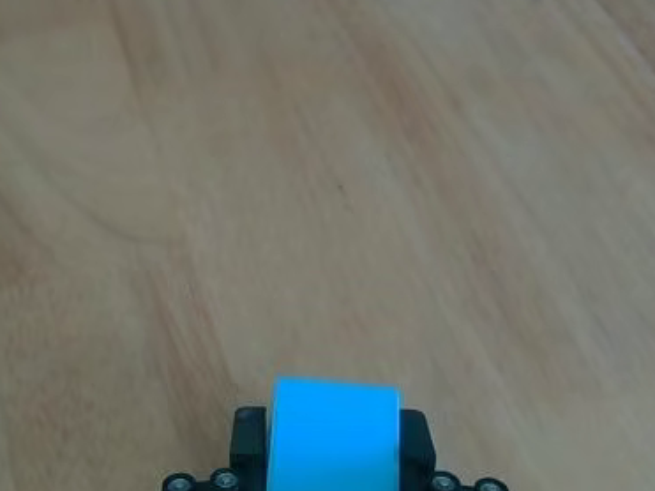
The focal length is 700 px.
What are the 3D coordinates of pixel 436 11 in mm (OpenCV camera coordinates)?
(44, -96, 288)

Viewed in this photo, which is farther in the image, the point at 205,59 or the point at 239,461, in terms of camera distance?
the point at 205,59

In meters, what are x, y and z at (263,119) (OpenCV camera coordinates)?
(-0.023, -0.045, 0.249)

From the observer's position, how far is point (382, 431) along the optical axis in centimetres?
16.2

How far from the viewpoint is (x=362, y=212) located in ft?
0.768

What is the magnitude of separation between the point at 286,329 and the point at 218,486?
2.87 inches

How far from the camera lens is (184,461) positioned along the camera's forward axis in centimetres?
18.6

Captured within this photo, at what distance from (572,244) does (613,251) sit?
0.55 inches

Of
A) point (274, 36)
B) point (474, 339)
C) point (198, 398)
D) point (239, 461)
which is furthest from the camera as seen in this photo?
point (274, 36)

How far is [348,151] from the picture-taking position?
24.6 centimetres

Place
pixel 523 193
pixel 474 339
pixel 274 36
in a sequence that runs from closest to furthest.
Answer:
pixel 474 339 < pixel 523 193 < pixel 274 36

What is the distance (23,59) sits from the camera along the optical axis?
25.0 cm

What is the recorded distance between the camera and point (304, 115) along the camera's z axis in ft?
0.826

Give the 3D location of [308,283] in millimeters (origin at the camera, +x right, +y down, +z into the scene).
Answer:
(-6, 12, 218)

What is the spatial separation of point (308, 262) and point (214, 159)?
0.050 metres

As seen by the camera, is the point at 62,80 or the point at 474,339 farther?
the point at 62,80

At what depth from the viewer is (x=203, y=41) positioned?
0.265 metres

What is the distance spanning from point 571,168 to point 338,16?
0.353 ft

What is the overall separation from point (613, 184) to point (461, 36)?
84 millimetres

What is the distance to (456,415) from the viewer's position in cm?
20.3

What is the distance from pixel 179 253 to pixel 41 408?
61 millimetres

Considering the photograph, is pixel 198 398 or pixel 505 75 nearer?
pixel 198 398

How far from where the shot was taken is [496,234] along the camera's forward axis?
23.6 cm
